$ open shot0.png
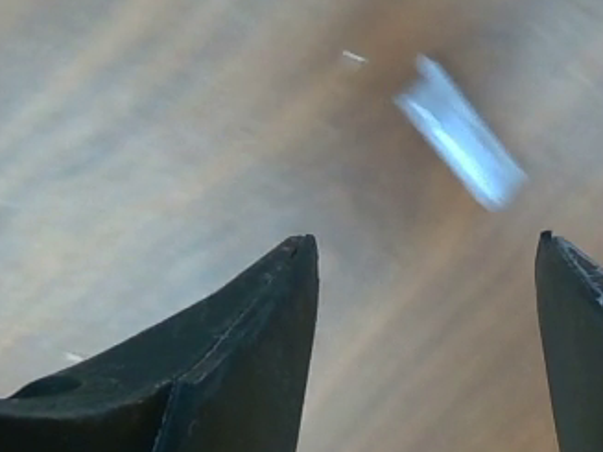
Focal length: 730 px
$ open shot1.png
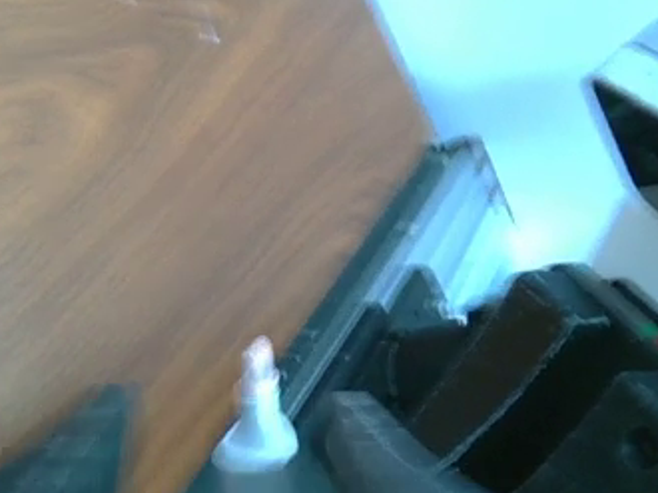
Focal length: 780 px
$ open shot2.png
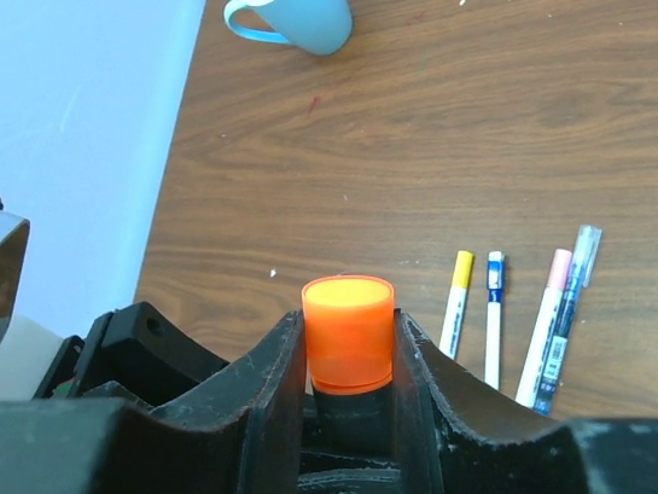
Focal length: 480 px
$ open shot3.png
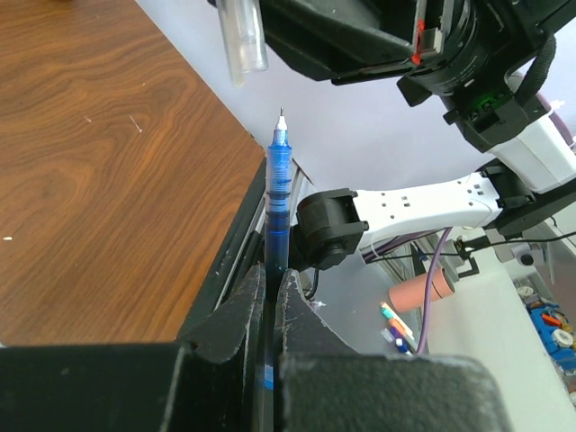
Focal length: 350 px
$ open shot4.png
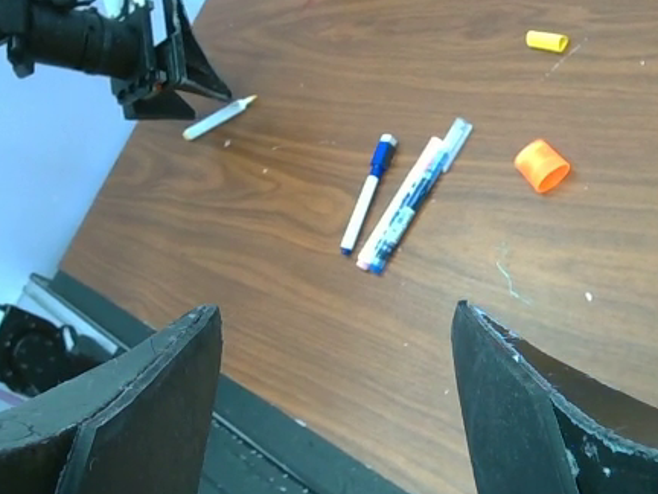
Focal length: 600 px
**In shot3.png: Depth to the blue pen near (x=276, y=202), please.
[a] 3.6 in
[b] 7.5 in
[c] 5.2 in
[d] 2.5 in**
c

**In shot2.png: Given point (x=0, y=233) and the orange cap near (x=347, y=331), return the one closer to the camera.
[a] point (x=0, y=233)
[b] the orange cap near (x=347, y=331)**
a

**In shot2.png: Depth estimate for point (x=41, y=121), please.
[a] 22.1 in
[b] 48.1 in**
a

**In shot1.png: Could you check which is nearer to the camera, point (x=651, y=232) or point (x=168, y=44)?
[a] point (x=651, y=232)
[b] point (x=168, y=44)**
a

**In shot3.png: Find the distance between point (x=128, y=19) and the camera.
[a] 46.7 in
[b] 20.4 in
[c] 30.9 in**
b

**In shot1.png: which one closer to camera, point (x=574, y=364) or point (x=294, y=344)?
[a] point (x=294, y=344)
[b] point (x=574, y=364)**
b

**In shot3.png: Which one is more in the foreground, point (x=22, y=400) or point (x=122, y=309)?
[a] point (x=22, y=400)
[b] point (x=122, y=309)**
a

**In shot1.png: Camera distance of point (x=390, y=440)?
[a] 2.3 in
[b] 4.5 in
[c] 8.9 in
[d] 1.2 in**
b

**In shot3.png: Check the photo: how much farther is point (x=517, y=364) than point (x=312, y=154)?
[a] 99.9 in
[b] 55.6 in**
b

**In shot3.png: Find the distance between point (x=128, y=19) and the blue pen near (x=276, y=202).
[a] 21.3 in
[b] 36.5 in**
a

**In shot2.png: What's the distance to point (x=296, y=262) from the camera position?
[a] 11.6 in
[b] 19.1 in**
b

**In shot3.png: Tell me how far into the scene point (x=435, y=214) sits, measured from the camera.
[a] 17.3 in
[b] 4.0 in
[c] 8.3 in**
a

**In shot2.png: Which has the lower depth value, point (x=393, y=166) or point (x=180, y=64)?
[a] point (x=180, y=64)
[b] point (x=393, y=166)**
b

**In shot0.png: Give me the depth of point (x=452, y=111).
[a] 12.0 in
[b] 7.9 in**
b

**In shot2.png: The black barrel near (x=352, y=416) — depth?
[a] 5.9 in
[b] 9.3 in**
a

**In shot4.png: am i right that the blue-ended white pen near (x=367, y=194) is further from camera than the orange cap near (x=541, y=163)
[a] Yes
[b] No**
a

